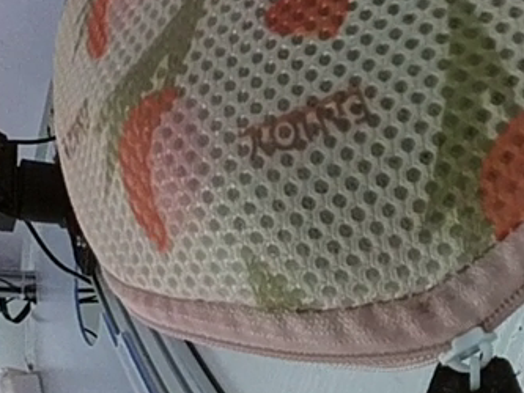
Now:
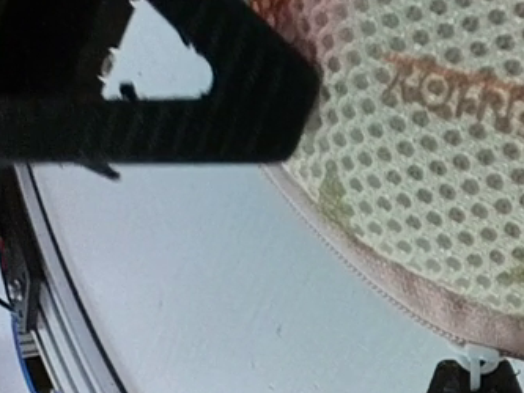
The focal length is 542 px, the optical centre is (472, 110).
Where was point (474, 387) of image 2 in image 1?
on the gripper
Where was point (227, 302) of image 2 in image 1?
hidden
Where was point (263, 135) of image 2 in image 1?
moved
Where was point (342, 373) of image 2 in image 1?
hidden
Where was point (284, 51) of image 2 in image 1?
moved
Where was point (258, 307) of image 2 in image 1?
hidden
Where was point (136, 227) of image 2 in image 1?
hidden
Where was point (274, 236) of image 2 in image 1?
hidden
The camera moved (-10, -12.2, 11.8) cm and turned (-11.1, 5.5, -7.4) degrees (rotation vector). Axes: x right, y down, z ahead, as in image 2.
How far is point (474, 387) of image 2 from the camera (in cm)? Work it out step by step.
Match in image 1: it moves with the camera, so can't triangulate
Depth ≈ 8.8 cm
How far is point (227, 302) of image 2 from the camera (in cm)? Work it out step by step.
Match in image 1: hidden, so can't triangulate
Depth ≈ 17.4 cm
